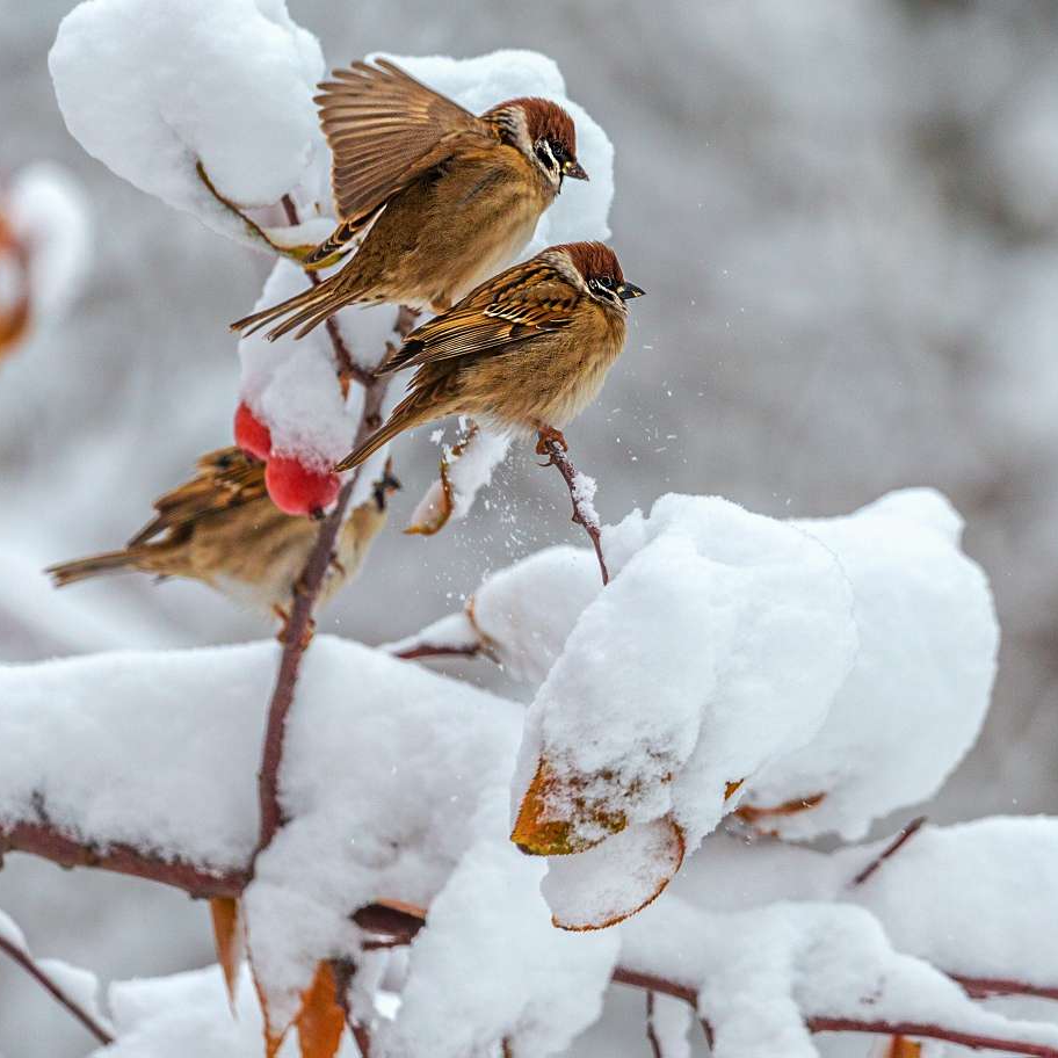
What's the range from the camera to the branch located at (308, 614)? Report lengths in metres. 0.762m.
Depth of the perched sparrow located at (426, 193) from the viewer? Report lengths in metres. 0.747m.
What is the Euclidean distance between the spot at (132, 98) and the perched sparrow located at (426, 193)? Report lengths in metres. 0.101m.
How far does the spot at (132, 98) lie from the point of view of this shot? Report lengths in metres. 0.738m.
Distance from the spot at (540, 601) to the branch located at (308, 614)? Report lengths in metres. 0.086m.
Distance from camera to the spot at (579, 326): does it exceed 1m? No.
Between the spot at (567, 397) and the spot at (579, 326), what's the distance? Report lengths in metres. 0.024m.
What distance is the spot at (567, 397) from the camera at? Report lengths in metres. 0.745m.
